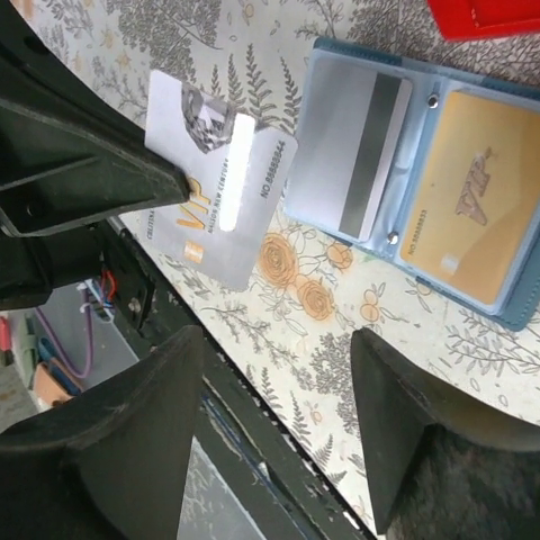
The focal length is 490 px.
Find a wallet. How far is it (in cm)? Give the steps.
Pixel: (451, 160)
Opposite edges: (437, 291), (489, 78)
Apparent size = √((489 - 437)² + (291 - 78)²) = 219 px
Physical size ≈ 10.1 cm
Depth = focal length × physical size / apparent size = 490 × 10.1 / 219 = 22.6 cm
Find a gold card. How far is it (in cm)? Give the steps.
Pixel: (497, 143)
Opposite edges: (441, 282), (512, 104)
Apparent size = √((512 - 441)² + (282 - 104)²) = 192 px
Physical size ≈ 8.6 cm
Depth = focal length × physical size / apparent size = 490 × 8.6 / 192 = 21.9 cm
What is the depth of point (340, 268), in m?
0.301
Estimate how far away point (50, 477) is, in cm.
5.1
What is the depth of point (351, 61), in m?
0.242
